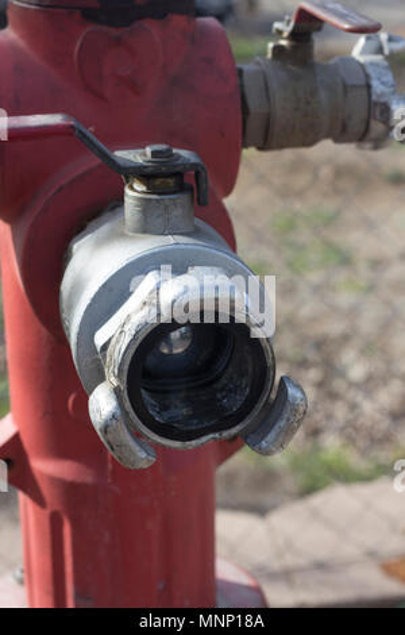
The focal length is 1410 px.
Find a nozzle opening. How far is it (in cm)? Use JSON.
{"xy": [197, 378], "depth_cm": 71.6}
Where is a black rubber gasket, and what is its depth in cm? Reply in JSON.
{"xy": [208, 428], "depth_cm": 68.3}
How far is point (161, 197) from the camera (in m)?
0.689
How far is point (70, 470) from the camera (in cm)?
84.4
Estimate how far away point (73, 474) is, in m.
0.843
